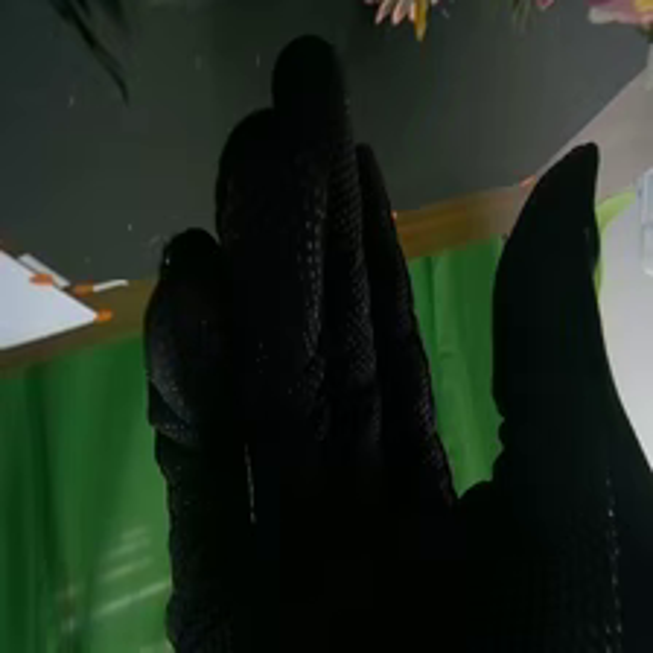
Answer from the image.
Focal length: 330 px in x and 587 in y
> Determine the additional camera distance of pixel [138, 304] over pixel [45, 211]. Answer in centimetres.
13.5
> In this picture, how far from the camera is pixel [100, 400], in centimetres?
108.8
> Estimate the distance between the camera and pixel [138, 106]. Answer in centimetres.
14.5
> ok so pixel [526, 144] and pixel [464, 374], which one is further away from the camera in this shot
pixel [464, 374]
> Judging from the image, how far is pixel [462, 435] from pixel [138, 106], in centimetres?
120.3
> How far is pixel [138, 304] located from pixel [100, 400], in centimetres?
98.2
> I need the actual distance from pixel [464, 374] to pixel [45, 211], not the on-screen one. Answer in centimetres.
122.6
